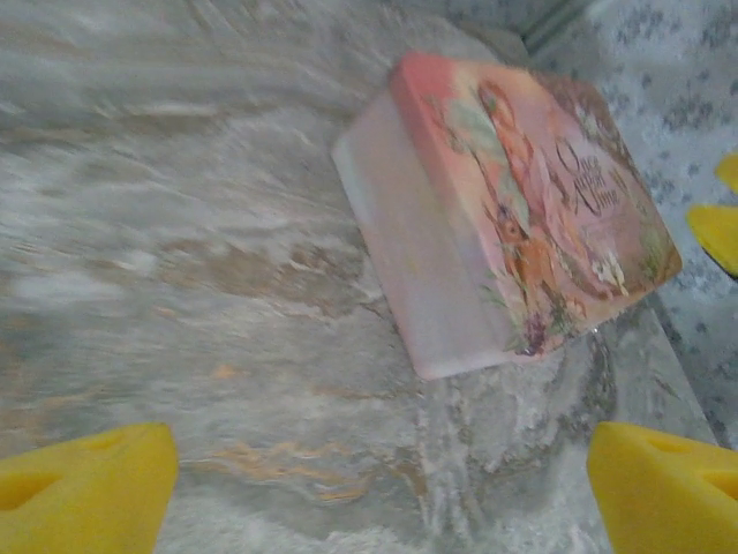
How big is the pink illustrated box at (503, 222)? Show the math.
True span ≈ 17.6 cm
Edges: (421, 53), (562, 342)
Span in pixels = √((562 − 421)² + (342 − 53)²) = 322 px
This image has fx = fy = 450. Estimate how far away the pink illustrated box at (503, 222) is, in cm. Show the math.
Distance = focal length × true span / span in pixels = 450 × 17.6 / 322 = 24.6 cm
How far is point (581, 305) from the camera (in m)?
0.254
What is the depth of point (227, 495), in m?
0.198
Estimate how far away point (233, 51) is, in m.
0.283
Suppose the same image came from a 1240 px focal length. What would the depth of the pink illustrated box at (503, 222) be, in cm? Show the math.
Distance = focal length × true span / span in pixels = 1240 × 17.6 / 322 = 67.8 cm
